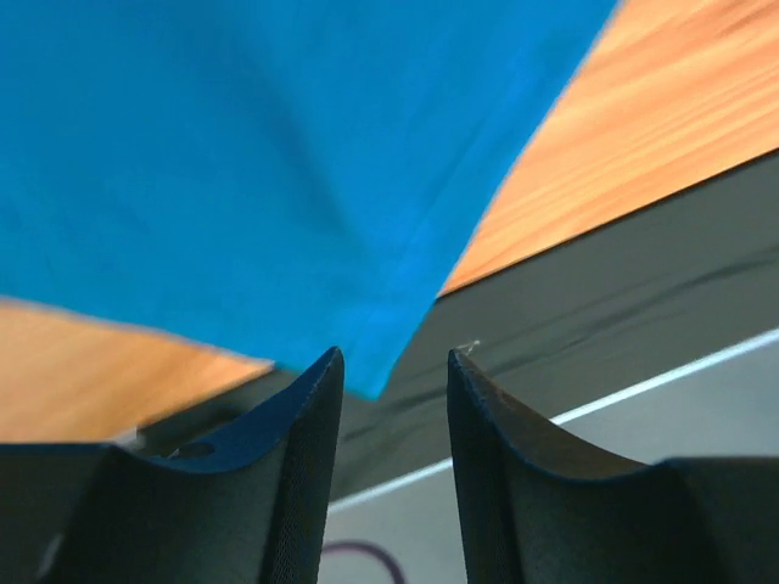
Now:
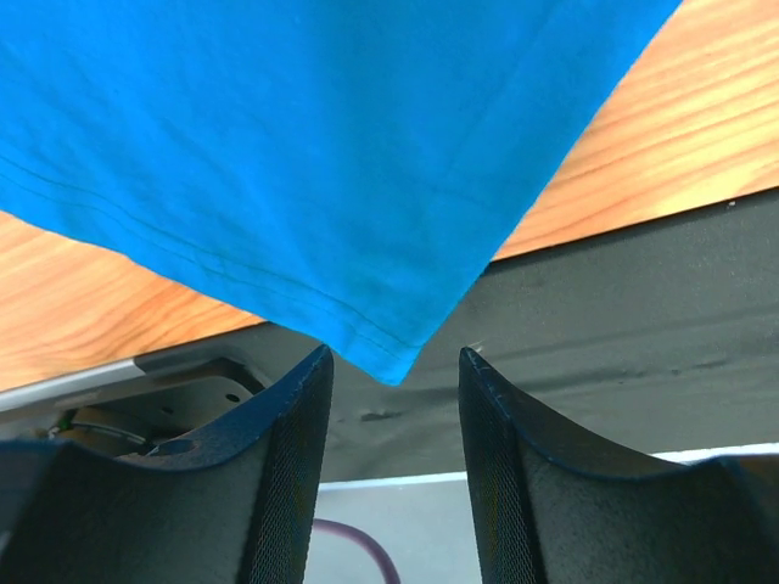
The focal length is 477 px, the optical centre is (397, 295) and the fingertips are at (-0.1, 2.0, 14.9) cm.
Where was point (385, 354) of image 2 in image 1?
[368, 373]
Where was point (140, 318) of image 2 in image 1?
[151, 386]
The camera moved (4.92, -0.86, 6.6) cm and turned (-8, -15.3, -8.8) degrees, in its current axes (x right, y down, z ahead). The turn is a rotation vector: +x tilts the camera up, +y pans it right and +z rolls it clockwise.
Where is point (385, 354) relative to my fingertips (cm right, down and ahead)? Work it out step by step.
Same point in image 1: (368, 373)
Lens distortion: small
Corrected for the turn = (368, 373) rotated by (8, 15.3, 8.8) degrees = (489, 311)
Shift in x = 489 - 385 = 104 px
Pixels from centre = 489 - 397 = 92 px
Depth = (focal length · move right - pixels from centre · move ahead) / shift = (477 · 4.92 - 92 · 6.6) / 104 = (2346.84 - 607.2) / 104 = 1739.64 / 104 = 16.7 cm
Right of the camera = (x - centre x) · depth / focal length = (385 - 397) · 16.7 / 477 = -0.4 cm
Down from the camera = (y - centre y) · depth / focal length = (354 - 295) · 16.7 / 477 = 2.1 cm
Offset = (right, down, depth) - fingertips = (-0.4, 2.1, 16.7) - (-0.1, 2.0, 14.9) = (-0.3, 0.1, 1.8) cm
Would the fingertips close on that exact spot? maybe
